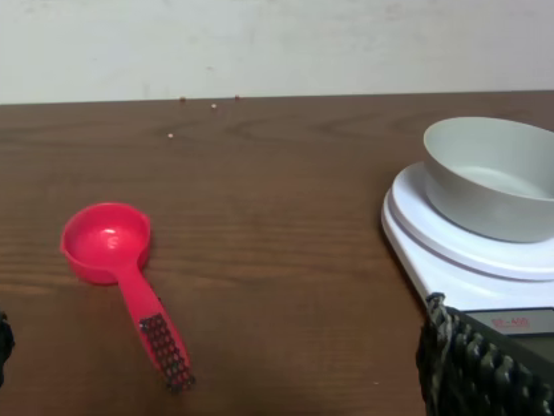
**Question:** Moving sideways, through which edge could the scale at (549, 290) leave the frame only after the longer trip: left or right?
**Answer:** Left

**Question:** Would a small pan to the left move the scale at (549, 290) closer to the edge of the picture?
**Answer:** Yes

